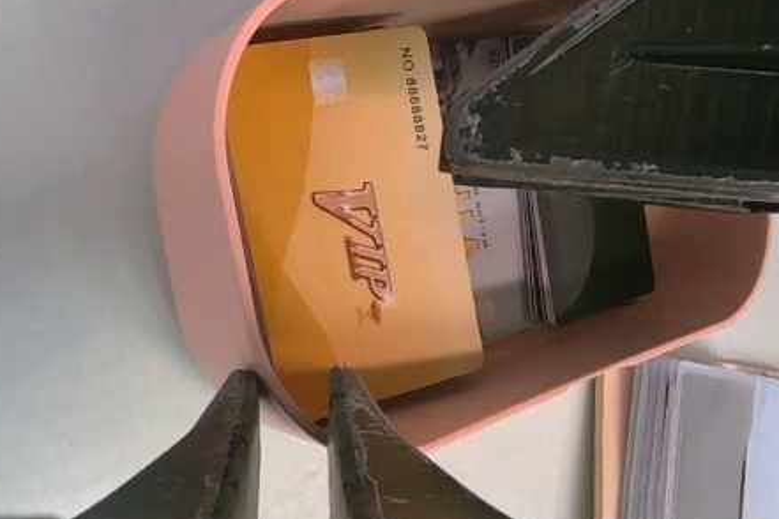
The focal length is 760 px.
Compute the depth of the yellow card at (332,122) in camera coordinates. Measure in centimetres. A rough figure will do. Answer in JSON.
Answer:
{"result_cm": 18}
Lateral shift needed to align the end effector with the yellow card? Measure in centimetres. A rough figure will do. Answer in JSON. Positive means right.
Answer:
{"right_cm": 1}
